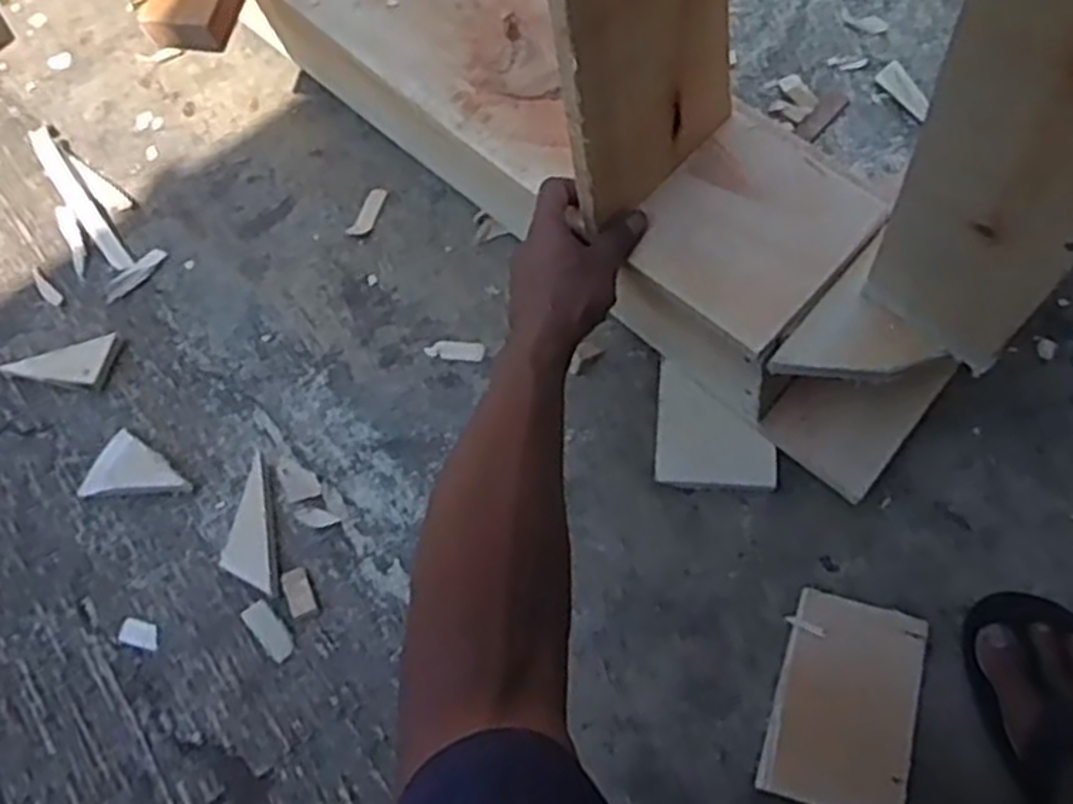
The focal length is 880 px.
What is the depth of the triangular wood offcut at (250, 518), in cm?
75.0
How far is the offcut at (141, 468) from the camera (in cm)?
77.3
